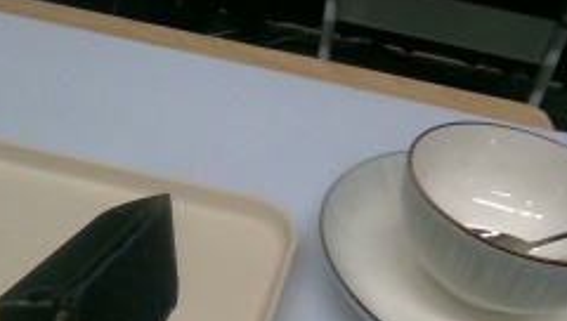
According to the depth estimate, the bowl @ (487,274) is 209 millimeters from the camera.
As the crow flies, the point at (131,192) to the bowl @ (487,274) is 211 millimeters.
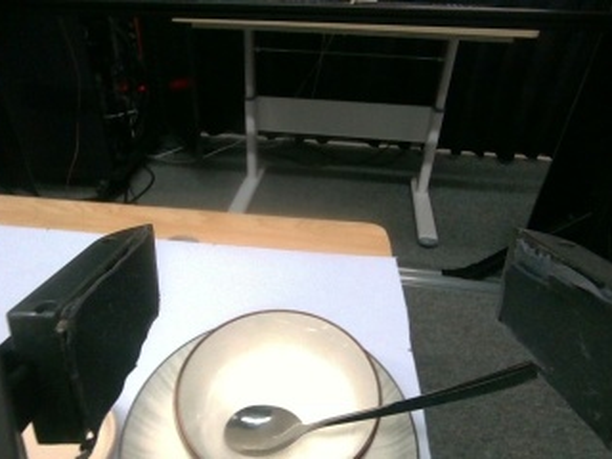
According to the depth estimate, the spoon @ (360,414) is 220 millimeters from the camera.
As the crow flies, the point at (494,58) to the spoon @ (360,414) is 2051 millimeters.
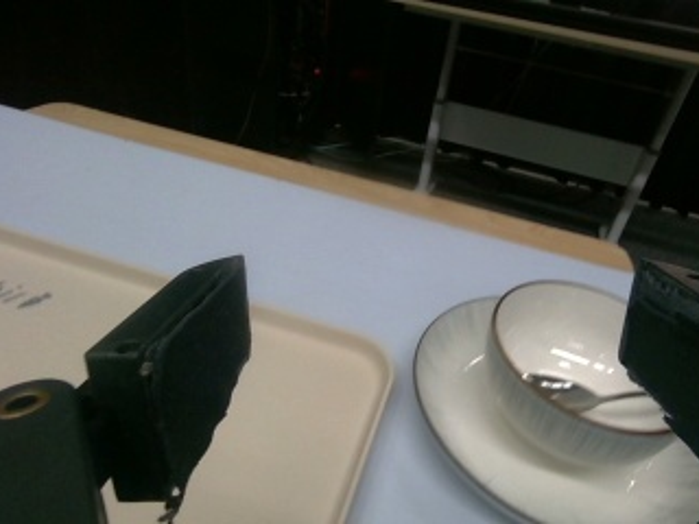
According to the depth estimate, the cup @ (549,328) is 300 millimeters from the camera.
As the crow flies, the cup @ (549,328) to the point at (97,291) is 317 millimeters.
